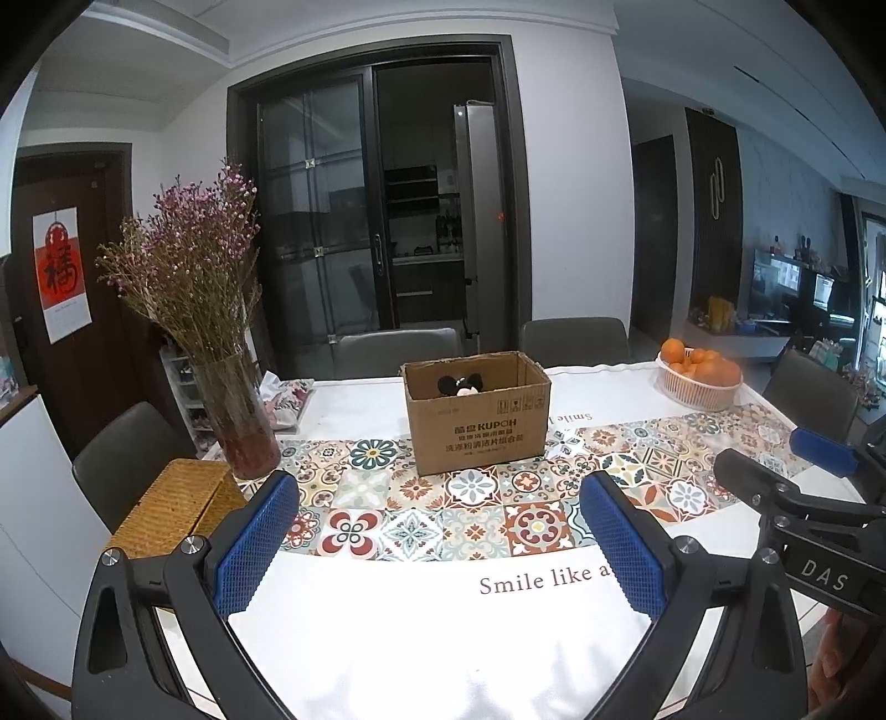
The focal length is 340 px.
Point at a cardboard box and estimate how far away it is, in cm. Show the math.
Pixel: (499, 423)
Edges: (408, 420), (549, 398)
Apparent span = √((549 - 408)² + (420 - 398)²) = 143 px
True span ≈ 23.4 cm
Distance from the camera = focal length × true span / apparent span = 340 × 23.4 / 143 = 55.6 cm
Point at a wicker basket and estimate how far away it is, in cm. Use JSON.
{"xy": [699, 396], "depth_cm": 64.6}
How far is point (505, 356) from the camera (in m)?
0.67
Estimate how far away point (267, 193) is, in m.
1.55
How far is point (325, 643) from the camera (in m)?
0.30
